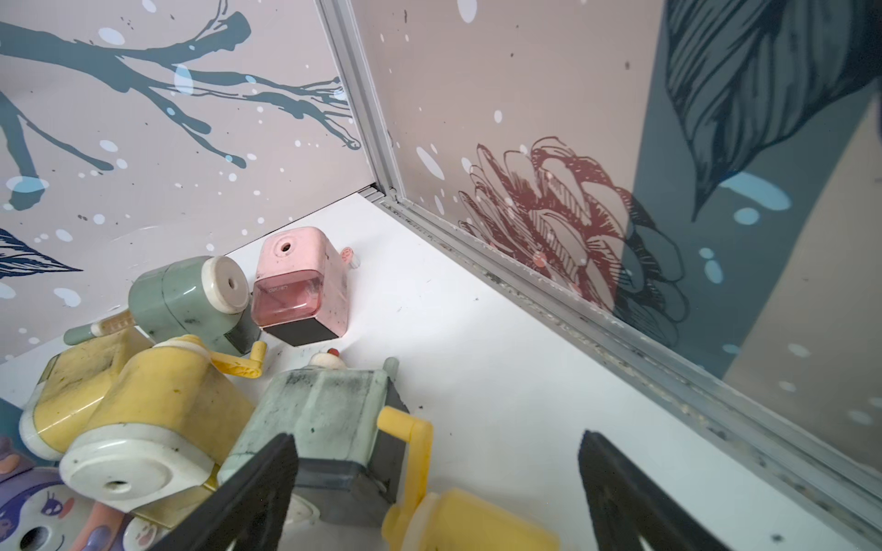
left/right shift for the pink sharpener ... left: 0.107 m
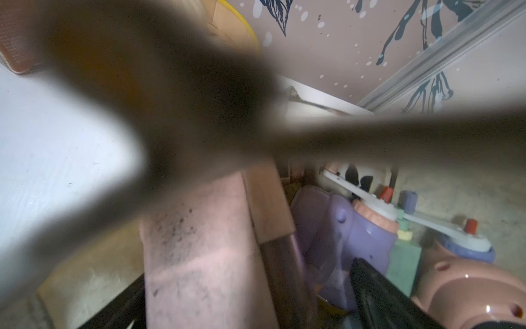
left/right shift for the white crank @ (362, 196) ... right: 0.074 m
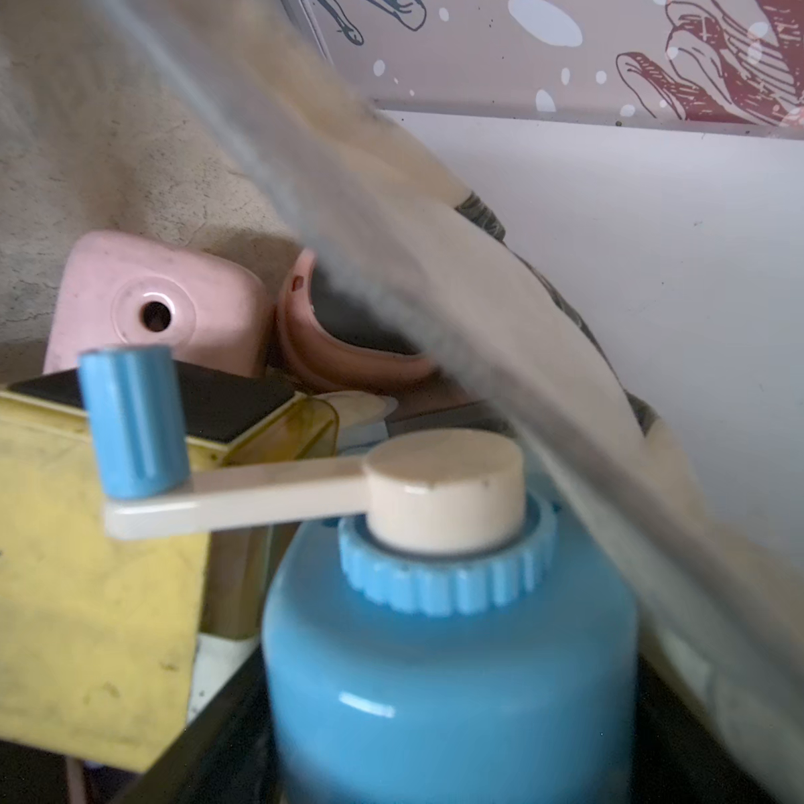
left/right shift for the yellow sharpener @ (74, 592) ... left: 0.073 m
